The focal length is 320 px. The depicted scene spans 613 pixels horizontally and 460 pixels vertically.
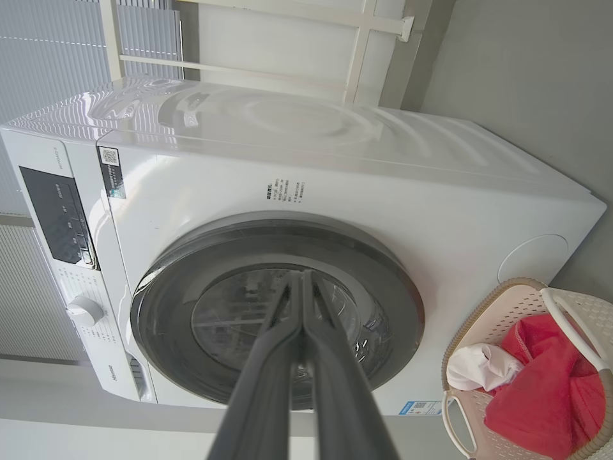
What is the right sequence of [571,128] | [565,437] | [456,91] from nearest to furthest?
1. [565,437]
2. [571,128]
3. [456,91]

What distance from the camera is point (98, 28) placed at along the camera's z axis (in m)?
1.099

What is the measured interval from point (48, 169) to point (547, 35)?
0.912 m

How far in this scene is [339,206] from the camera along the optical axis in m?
0.439

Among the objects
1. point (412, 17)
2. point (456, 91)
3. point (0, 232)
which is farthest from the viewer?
point (0, 232)

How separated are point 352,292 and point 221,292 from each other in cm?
21.7

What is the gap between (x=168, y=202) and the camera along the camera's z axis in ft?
1.400

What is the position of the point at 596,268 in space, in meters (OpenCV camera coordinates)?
(0.449, 0.060, 0.488)

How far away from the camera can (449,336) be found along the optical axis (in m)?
0.581

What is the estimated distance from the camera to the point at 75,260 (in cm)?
47.6

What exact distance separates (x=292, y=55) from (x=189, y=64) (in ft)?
1.316

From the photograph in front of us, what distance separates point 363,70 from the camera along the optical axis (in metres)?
1.300

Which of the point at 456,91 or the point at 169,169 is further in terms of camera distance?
the point at 456,91

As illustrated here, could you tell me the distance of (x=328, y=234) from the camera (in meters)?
0.409

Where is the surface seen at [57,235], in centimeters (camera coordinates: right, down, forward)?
(-37.8, 0.8, 45.5)

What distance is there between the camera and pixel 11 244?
4.687 ft

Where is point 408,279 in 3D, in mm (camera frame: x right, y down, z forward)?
(147, 73, 459)

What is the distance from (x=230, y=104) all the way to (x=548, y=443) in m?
0.772

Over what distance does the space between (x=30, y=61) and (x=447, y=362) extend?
1.656 meters

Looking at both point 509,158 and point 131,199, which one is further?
point 509,158

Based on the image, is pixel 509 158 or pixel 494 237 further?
pixel 509 158

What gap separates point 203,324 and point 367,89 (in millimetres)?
1169

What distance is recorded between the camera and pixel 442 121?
839mm
